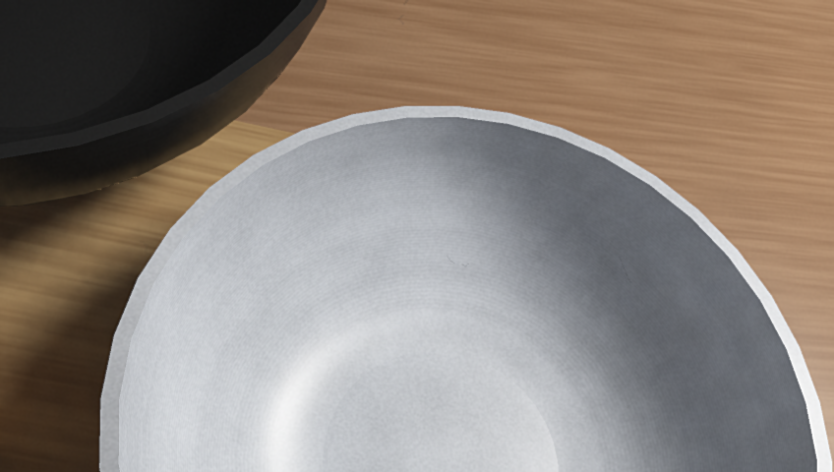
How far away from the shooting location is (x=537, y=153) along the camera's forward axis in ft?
0.680

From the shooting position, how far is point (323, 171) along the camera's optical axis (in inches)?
7.86

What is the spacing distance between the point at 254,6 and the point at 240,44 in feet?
0.039

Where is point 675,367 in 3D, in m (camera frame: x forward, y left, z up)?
(0.208, -0.058, -0.030)

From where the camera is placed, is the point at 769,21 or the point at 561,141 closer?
the point at 561,141

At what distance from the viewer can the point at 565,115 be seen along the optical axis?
0.264m

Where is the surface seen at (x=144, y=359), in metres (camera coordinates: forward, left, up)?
(0.171, 0.050, -0.023)

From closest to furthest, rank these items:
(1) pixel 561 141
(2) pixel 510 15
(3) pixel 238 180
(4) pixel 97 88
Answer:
(3) pixel 238 180
(1) pixel 561 141
(4) pixel 97 88
(2) pixel 510 15

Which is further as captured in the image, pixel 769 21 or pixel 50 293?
pixel 769 21

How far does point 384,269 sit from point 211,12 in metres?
0.088

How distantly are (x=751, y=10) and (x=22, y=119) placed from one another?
223mm

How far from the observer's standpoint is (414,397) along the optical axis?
0.685ft

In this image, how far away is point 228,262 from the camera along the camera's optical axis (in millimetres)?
192

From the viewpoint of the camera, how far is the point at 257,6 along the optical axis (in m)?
0.238

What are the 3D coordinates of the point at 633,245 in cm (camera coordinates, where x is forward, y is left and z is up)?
(21.0, -4.9, -0.2)

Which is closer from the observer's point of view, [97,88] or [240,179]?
[240,179]

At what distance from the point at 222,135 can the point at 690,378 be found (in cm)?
13.0

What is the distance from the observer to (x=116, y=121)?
0.166 metres

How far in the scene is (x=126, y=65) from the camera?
240 mm

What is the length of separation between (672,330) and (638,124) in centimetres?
8.0

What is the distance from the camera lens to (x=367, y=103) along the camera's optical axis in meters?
0.253

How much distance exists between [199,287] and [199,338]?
1.1 centimetres

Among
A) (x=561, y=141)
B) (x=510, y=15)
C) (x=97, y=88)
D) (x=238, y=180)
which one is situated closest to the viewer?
(x=238, y=180)
